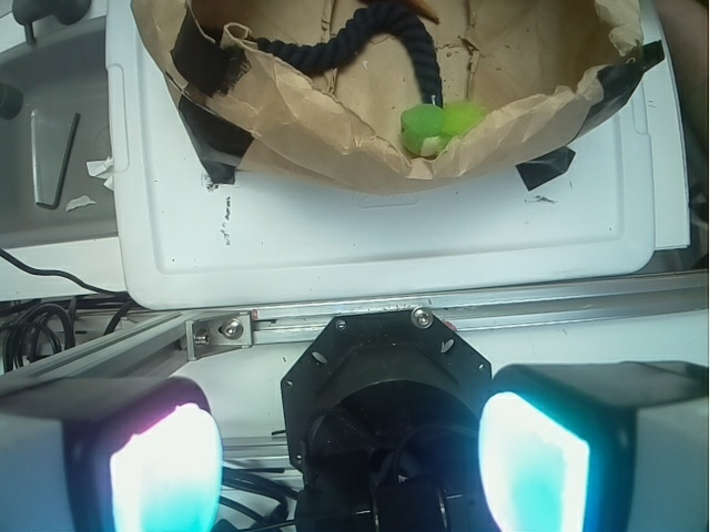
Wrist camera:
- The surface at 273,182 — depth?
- I'd say 26.5 cm.
